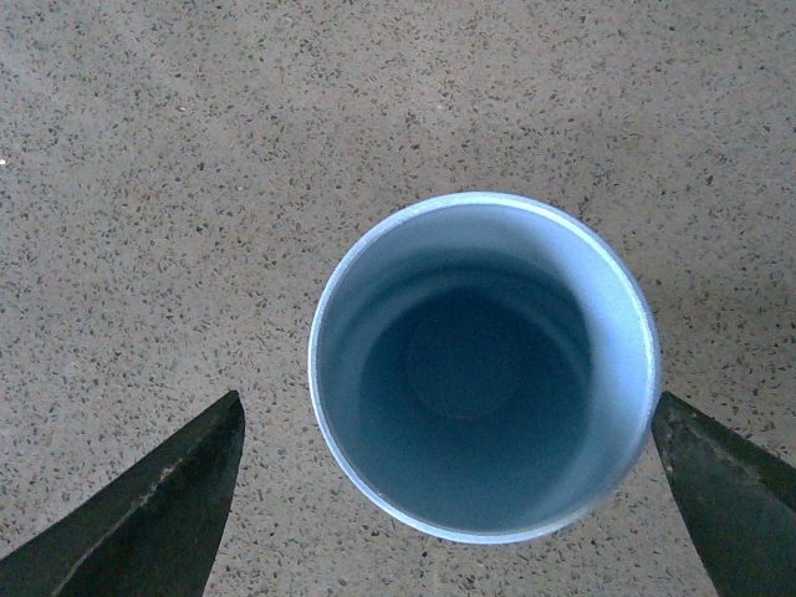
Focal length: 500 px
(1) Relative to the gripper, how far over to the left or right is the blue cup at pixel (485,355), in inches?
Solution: right: 1.1
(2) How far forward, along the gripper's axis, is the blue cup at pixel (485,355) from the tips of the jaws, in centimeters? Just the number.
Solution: 9.5
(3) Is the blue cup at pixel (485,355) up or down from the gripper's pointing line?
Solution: down
